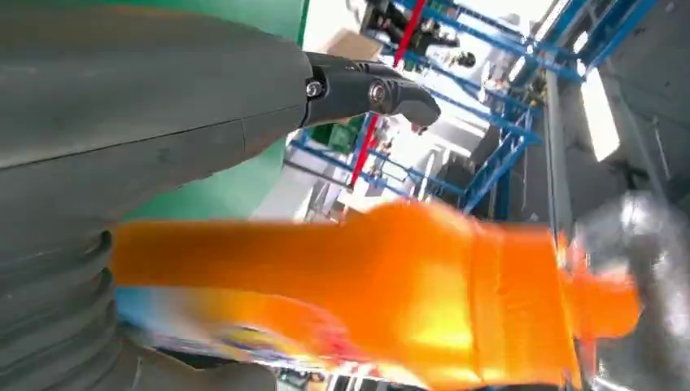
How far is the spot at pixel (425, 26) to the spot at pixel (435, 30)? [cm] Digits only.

12.9

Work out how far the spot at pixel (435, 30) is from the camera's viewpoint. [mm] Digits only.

3875

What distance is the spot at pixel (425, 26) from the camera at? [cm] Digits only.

385.7

